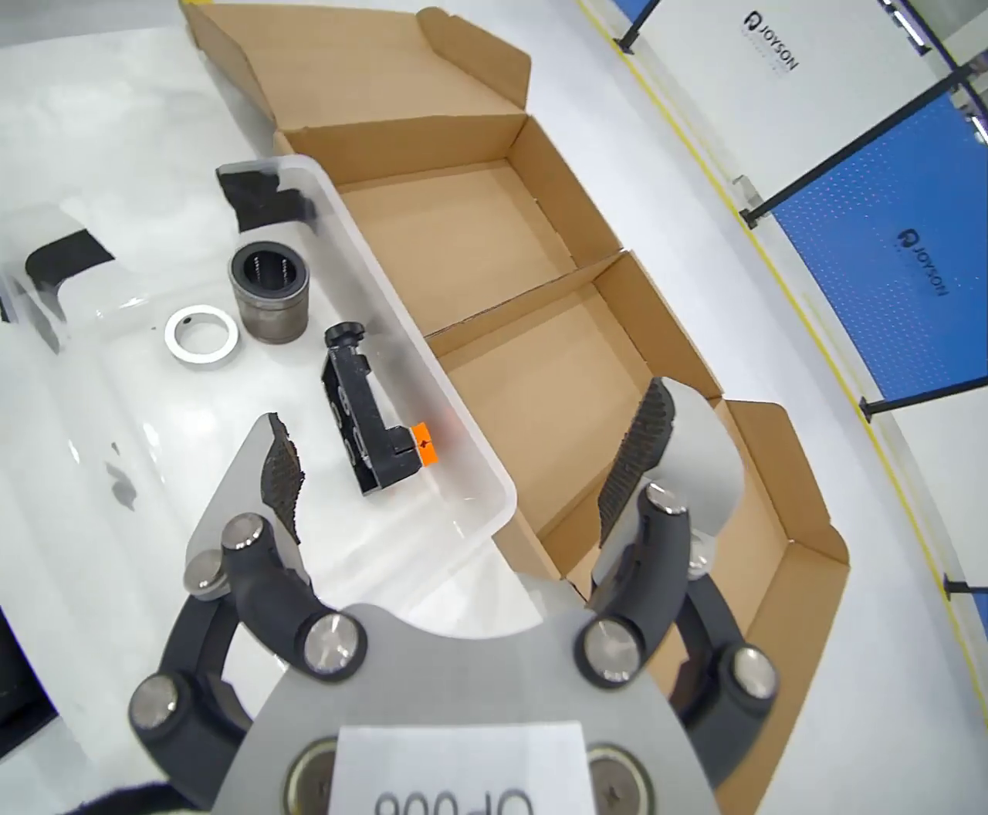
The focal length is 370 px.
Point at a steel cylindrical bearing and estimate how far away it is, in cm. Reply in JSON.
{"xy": [268, 275], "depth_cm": 28.2}
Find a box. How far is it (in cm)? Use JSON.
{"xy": [546, 323], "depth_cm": 43.8}
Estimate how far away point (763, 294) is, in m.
1.99
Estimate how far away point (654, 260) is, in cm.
165.7
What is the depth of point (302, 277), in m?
0.27
